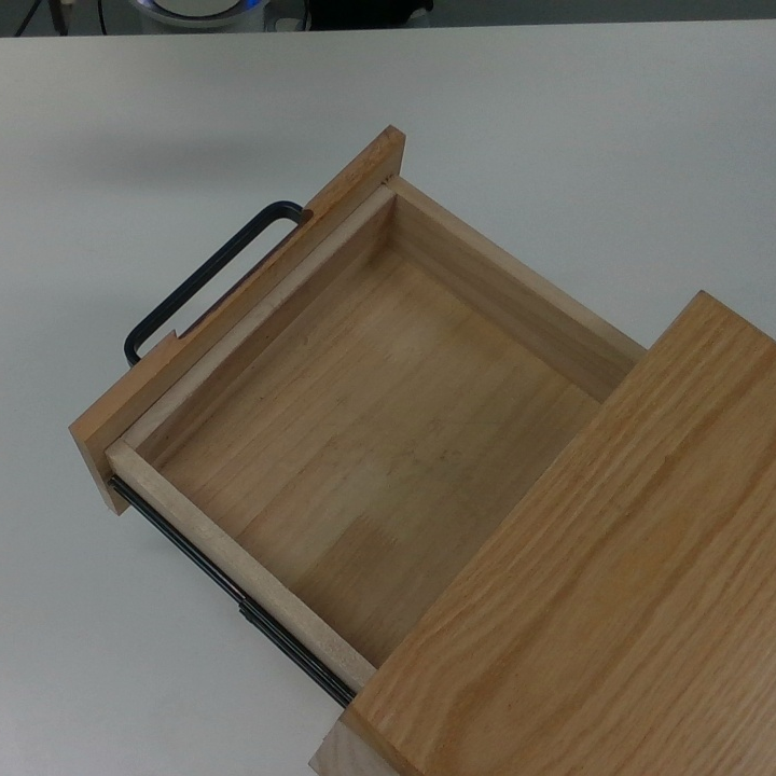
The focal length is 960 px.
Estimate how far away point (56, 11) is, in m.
0.660
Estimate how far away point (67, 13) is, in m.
0.666
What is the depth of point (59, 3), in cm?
65.8
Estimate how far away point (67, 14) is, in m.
0.667
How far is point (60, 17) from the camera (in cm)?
67.0
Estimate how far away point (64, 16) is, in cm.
66.9
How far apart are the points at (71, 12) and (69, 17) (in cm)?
0.5
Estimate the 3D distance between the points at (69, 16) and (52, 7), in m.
0.015
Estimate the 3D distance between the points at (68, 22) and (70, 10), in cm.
0.9
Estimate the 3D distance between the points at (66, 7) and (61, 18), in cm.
1.2
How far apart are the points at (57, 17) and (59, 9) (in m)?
0.006
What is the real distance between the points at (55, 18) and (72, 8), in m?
0.015
